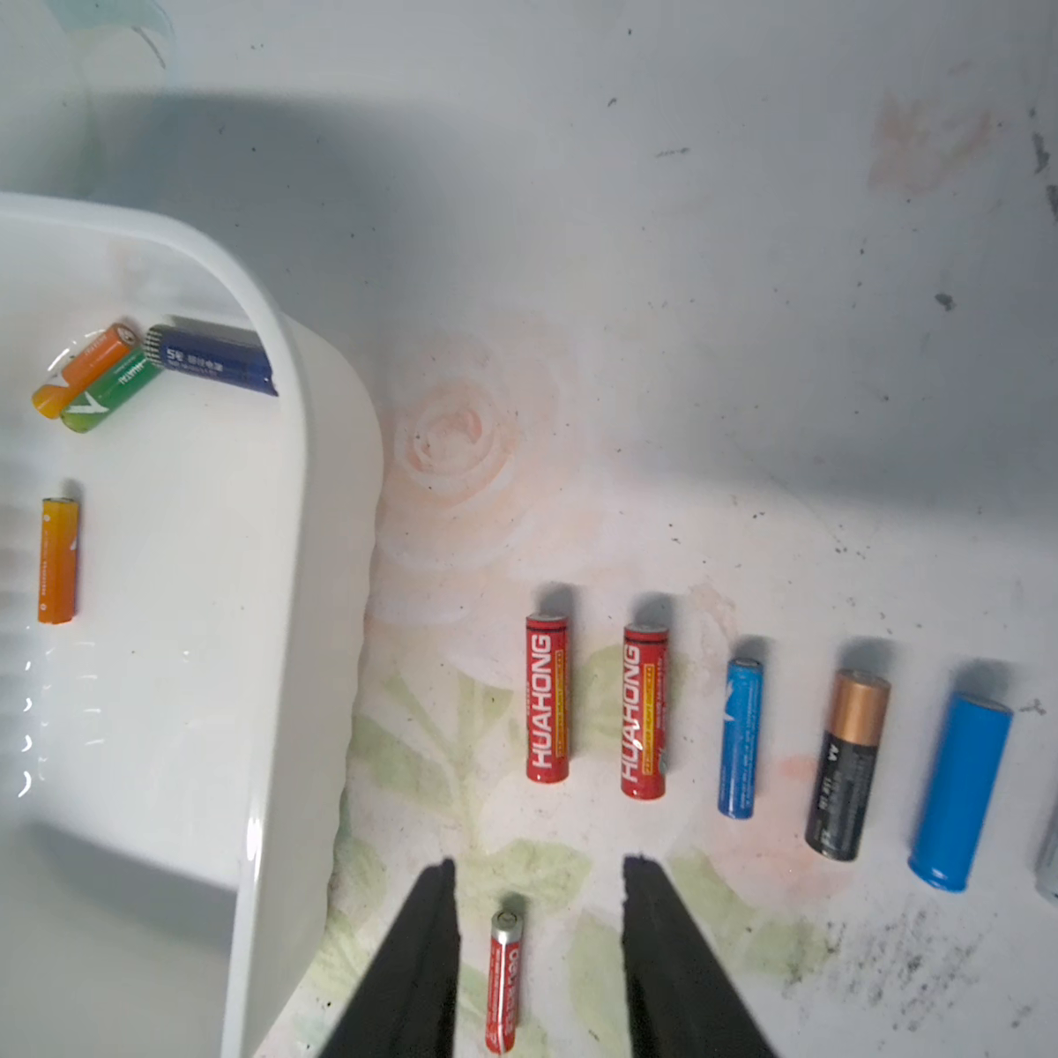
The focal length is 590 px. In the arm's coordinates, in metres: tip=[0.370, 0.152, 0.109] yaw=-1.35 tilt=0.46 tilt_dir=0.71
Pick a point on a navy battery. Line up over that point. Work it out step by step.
Navy battery: pixel (213, 358)
Where the gripper would land: (591, 693)
Error right in the image: about -0.121 m
Error up in the image: about 0.100 m
Image right, in the arm's axes = (cos(yaw), sin(yaw)) = (cos(-1.35), sin(-1.35)) = (0.219, -0.976)
Image up, in the arm's axes = (-sin(yaw), cos(yaw)) = (0.976, 0.219)
Move = error right * image right + error up * image up = -0.121 * (0.219, -0.976) + 0.100 * (0.976, 0.219) = (0.071, 0.140) m
Goal = tip + move = (0.370, 0.152) + (0.071, 0.140) = (0.441, 0.292) m
Distance to move = sqrt(0.071^2 + 0.140^2) = 0.157 m
Lined up before the move (within 0.02 m)? 0.157 >= 0.02, so no
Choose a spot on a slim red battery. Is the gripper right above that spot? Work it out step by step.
Slim red battery: pixel (508, 923)
Where the gripper would land: (591, 693)
Error right in the image: about -0.025 m
Error up in the image: about -0.072 m
Image right, in the arm's axes = (cos(yaw), sin(yaw)) = (cos(-1.35), sin(-1.35)) = (0.219, -0.976)
Image up, in the arm's axes = (-sin(yaw), cos(yaw)) = (0.976, 0.219)
Move = error right * image right + error up * image up = -0.025 * (0.219, -0.976) + (-0.072) * (0.976, 0.219) = (-0.076, 0.009) m
Goal = tip + move = (0.370, 0.152) + (-0.076, 0.009) = (0.294, 0.161) m
Distance to move = sqrt((-0.076)^2 + 0.009^2) = 0.077 m
Lined up (within 0.02 m)? 0.077 >= 0.02, so no
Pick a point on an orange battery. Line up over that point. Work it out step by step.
Orange battery: pixel (120, 339)
Where the gripper would land: (591, 693)
Error right in the image: about -0.160 m
Error up in the image: about 0.108 m
Image right, in the arm's axes = (cos(yaw), sin(yaw)) = (cos(-1.35), sin(-1.35)) = (0.219, -0.976)
Image up, in the arm's axes = (-sin(yaw), cos(yaw)) = (0.976, 0.219)
Move = error right * image right + error up * image up = -0.160 * (0.219, -0.976) + 0.108 * (0.976, 0.219) = (0.070, 0.180) m
Goal = tip + move = (0.370, 0.152) + (0.070, 0.180) = (0.440, 0.332) m
Distance to move = sqrt(0.070^2 + 0.180^2) = 0.193 m
Lined up before the move (within 0.02 m)? 0.193 >= 0.02, so no
